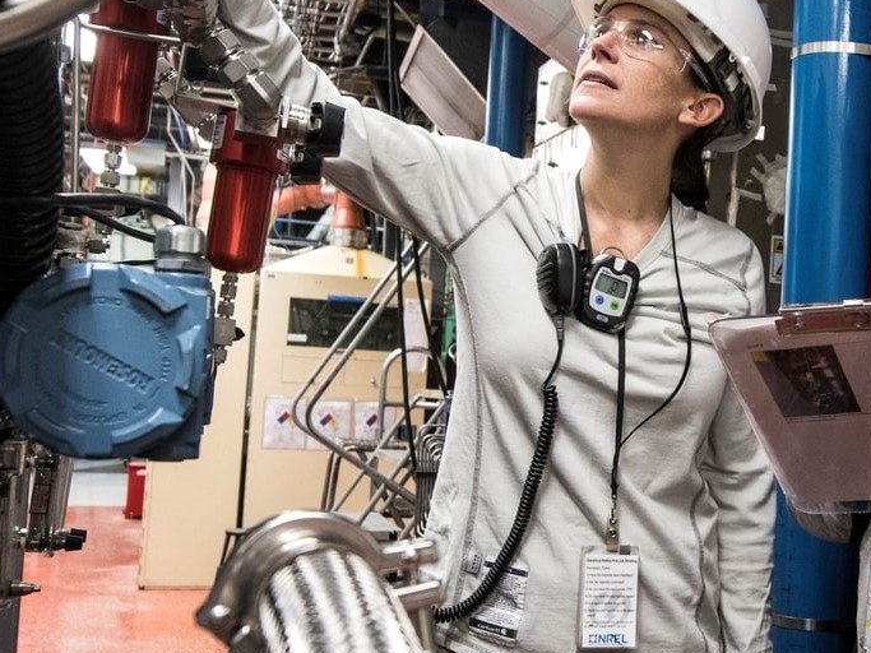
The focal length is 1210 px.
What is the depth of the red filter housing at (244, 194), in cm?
128.1
